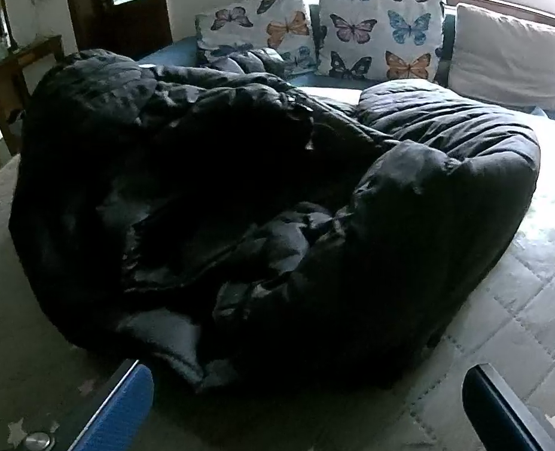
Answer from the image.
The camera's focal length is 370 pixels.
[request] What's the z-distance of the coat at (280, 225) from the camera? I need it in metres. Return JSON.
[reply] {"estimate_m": 0.193}
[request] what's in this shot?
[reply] A black puffy jacket lies bunched up on a light quilted surface, with cushions on a blue seat behind it and two gripper fingers at the bottom edge.
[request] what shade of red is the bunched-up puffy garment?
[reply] It's not red, it's black.
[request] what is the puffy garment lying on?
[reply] It's lying on a light-coloured quilted cover.
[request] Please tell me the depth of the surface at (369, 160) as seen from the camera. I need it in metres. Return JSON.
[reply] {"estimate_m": 0.226}
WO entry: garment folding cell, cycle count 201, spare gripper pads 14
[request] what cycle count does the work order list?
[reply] 201 cycles
